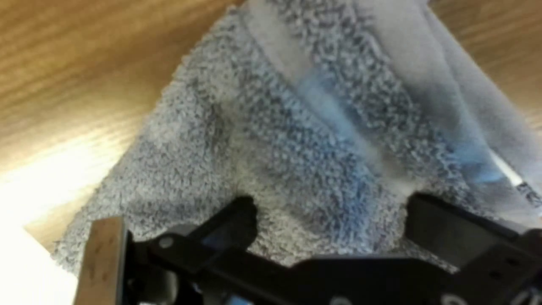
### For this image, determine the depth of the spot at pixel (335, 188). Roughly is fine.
It's about 13 centimeters away.

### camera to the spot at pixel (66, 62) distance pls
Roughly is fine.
It's about 12 centimeters away.

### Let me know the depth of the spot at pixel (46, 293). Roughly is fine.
Maybe 18 centimeters.

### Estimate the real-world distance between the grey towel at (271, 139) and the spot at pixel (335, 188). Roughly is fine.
Best guess: 3 centimeters.

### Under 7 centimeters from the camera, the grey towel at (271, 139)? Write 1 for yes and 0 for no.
0

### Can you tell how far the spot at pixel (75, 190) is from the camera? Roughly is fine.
Around 14 centimeters.

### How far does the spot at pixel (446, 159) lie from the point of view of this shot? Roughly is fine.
12 centimeters.

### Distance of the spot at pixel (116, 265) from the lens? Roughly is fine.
Estimated at 9 centimeters.

